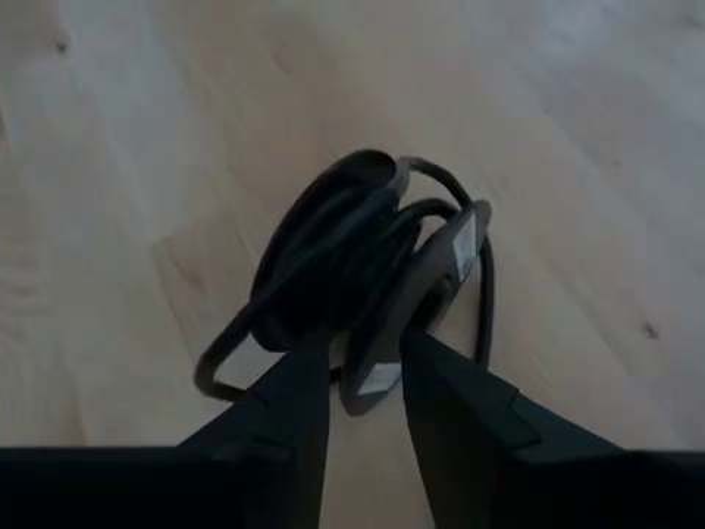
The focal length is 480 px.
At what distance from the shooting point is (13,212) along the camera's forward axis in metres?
0.192

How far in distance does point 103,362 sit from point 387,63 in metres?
0.171

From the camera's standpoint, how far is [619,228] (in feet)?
0.590

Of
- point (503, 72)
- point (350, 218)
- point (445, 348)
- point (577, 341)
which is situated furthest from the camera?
point (503, 72)

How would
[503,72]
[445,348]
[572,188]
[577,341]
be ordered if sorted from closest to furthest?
[445,348] < [577,341] < [572,188] < [503,72]

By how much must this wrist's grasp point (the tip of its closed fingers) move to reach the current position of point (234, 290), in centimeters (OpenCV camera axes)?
(-4.7, -1.0, 6.5)

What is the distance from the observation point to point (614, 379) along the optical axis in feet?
0.518

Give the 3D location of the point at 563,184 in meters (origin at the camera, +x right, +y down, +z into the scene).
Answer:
(0.080, -0.031, 0.188)

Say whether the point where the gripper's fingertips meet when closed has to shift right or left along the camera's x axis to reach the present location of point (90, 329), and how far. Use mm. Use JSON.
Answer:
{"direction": "left", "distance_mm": 101}

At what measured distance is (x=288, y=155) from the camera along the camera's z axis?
0.652 feet

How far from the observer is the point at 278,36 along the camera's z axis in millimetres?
227

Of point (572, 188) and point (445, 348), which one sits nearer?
point (445, 348)

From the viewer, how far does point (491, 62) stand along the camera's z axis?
21.5 cm

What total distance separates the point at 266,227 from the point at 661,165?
6.04 inches

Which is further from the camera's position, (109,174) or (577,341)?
(109,174)

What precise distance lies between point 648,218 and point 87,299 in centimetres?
21.1

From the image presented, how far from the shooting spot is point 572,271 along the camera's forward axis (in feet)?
0.569

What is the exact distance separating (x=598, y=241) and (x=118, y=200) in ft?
0.615

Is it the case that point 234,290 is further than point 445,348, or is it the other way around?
point 234,290

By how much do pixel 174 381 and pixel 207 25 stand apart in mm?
174

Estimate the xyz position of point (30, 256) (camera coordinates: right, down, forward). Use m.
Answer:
(-0.130, -0.003, 0.183)

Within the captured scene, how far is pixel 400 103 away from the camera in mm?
207

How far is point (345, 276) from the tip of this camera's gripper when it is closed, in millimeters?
18

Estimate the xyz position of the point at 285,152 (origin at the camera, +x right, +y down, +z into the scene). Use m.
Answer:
(-0.028, -0.047, 0.199)

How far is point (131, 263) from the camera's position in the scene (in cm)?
18.1

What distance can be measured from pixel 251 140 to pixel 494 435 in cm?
17.0

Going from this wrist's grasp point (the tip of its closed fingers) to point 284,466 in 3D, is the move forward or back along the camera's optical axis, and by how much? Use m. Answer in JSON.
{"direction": "back", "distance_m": 0.059}
